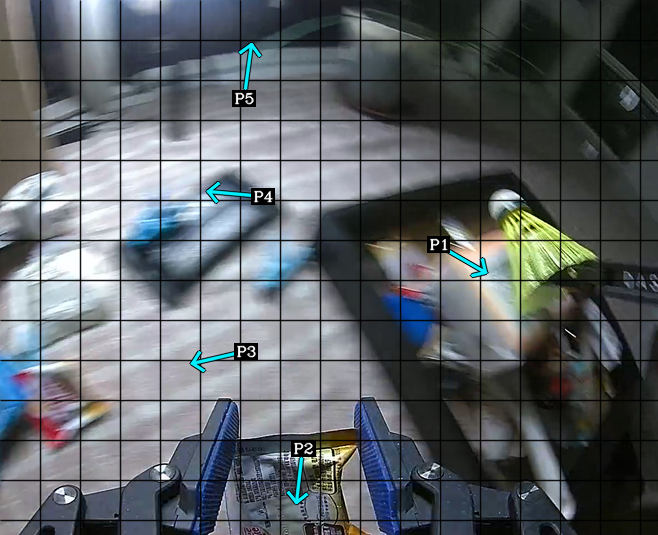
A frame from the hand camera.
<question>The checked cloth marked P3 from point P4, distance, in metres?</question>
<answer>0.191 m.</answer>
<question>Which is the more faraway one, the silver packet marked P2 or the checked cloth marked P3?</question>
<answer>The checked cloth.</answer>
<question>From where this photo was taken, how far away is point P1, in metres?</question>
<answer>0.214 m.</answer>
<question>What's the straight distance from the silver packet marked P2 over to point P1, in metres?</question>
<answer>0.185 m.</answer>
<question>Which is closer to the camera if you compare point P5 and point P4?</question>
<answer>Point P4.</answer>
